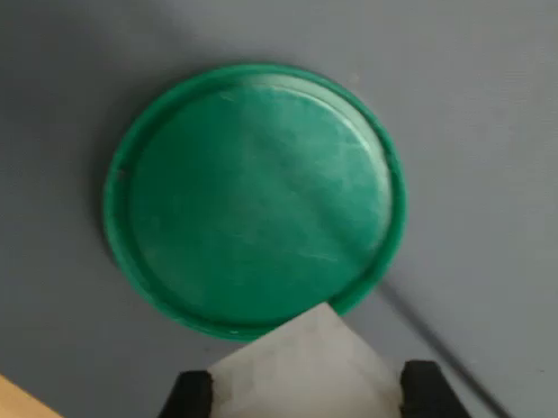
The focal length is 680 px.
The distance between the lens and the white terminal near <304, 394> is 0.113 meters.
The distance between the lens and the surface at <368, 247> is 0.209 meters.
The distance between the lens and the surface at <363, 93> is 0.194 meters.
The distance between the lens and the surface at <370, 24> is 0.186 meters.
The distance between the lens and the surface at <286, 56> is 0.188 meters.
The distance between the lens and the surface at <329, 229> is 0.206 meters.
